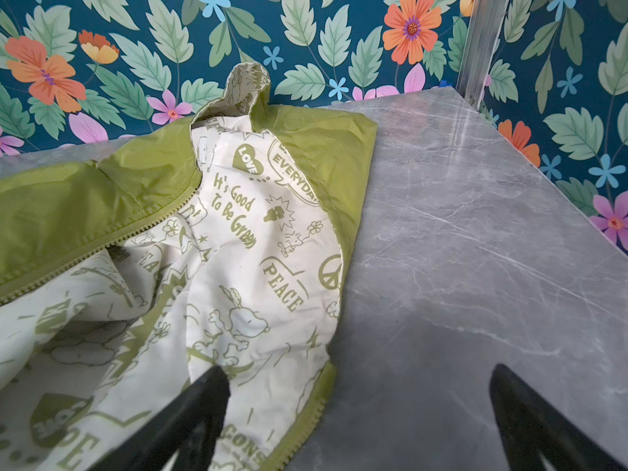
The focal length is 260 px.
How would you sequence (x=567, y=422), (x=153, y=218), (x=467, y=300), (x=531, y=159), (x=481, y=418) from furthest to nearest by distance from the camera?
(x=531, y=159) → (x=153, y=218) → (x=467, y=300) → (x=481, y=418) → (x=567, y=422)

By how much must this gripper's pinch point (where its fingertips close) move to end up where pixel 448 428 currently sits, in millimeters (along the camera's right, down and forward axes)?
(59, 50, 40)

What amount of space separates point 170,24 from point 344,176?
0.292 metres

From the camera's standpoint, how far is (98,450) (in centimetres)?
14.6

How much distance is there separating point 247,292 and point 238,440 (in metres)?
0.076

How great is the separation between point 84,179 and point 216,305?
0.170 m

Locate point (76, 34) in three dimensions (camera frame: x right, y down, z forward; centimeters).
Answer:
(-27.6, -22.3, 35.2)

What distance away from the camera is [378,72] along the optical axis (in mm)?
378

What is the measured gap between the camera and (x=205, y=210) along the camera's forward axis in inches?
9.72

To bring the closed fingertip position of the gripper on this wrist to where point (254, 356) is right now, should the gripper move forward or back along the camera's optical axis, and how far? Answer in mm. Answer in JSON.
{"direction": "forward", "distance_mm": 69}

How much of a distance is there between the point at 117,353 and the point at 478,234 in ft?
0.876

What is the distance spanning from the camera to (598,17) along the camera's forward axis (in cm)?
20.4

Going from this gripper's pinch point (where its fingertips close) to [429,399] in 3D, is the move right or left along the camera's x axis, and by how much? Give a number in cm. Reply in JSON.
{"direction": "right", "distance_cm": 5.3}

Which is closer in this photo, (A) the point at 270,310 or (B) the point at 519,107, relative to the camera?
(A) the point at 270,310

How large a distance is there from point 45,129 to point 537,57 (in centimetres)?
65.4

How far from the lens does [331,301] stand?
17.9 centimetres

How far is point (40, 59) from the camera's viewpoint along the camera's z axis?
0.371m

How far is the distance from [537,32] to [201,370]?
1.468 feet

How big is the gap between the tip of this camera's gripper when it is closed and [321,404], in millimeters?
60

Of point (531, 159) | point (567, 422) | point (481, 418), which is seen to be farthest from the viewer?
point (531, 159)

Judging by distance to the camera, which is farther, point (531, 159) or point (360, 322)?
point (531, 159)

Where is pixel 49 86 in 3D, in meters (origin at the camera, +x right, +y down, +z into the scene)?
(-0.336, -0.180, 0.392)

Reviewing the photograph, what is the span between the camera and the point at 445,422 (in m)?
0.137

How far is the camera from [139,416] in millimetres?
155

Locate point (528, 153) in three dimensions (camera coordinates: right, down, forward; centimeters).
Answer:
(26.9, -9.7, 29.3)

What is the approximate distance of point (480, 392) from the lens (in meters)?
0.141

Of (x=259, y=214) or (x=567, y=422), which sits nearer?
(x=567, y=422)
